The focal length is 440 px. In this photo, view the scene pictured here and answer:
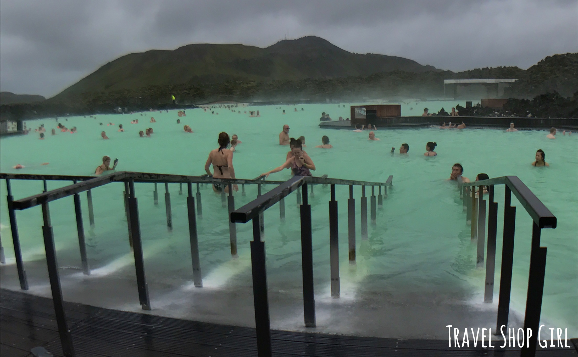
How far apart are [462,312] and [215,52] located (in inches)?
628

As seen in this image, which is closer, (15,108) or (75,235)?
(75,235)

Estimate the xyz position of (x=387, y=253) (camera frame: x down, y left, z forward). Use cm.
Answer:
(76, -100, 448)

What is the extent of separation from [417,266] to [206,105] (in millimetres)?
17611

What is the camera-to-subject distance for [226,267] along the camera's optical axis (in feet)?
11.2

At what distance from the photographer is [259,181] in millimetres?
4211

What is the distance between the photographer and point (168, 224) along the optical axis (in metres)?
5.09

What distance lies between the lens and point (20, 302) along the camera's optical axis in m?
2.40

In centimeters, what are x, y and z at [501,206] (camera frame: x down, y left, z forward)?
(43, -318, 662)

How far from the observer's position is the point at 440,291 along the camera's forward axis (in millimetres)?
2926

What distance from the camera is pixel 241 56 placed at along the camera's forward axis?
659 inches

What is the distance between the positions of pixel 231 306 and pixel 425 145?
1260 centimetres

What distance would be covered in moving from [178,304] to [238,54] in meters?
15.2

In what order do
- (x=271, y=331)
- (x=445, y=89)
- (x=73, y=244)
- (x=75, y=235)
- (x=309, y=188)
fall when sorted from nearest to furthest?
(x=271, y=331), (x=73, y=244), (x=75, y=235), (x=309, y=188), (x=445, y=89)

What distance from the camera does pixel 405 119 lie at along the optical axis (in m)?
15.9

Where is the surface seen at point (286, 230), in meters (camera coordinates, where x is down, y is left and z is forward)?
(0.65, 0.03, 5.46)

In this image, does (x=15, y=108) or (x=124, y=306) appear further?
(x=15, y=108)

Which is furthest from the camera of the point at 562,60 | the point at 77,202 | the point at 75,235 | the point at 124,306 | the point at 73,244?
the point at 562,60

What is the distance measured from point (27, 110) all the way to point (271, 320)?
51.5ft

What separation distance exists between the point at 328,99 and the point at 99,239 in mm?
15614

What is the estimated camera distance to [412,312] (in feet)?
7.43

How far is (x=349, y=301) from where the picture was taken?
2447 mm

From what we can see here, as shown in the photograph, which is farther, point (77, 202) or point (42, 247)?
point (42, 247)
